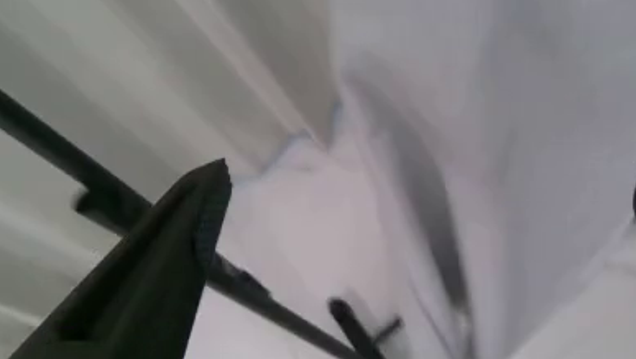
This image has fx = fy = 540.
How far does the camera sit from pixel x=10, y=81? Roughly 40.8 in
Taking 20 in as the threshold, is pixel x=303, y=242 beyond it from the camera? Yes
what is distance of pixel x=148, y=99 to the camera Roughly 47.6 in
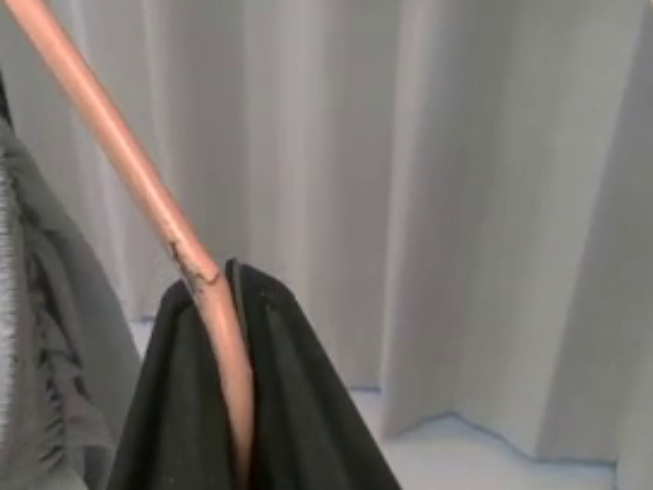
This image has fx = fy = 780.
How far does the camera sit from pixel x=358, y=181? Roughly 50.8 in
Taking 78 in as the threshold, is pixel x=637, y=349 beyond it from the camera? No
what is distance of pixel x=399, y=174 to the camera Roughly 48.1 in
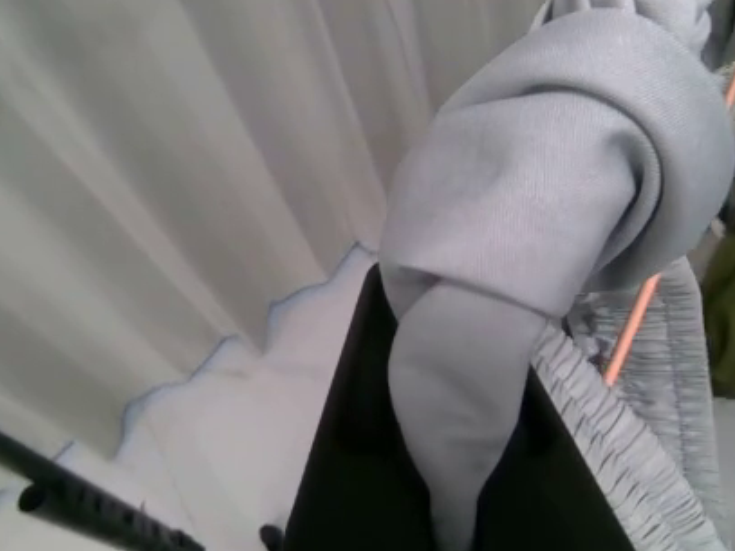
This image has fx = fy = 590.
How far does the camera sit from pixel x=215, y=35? Roughly 39.4 in
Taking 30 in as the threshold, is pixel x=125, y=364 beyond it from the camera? Yes
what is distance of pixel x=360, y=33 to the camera Roughly 44.8 in
